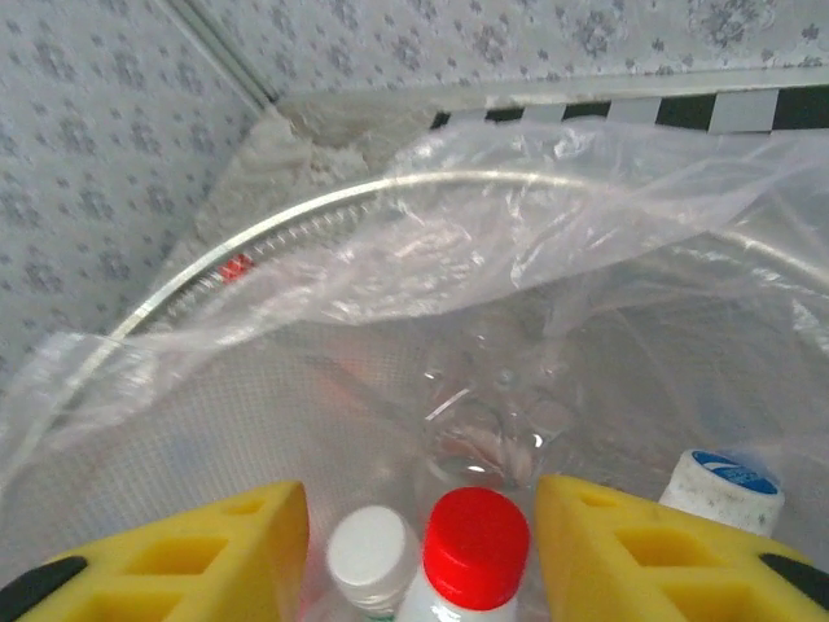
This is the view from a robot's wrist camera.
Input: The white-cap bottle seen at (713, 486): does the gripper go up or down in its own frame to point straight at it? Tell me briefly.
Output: It's down.
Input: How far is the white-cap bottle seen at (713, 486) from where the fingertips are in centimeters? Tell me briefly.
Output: I estimate 11.0 centimeters.
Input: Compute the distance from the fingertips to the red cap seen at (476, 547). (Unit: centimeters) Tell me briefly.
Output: About 5.7 centimeters from the red cap seen at (476, 547).
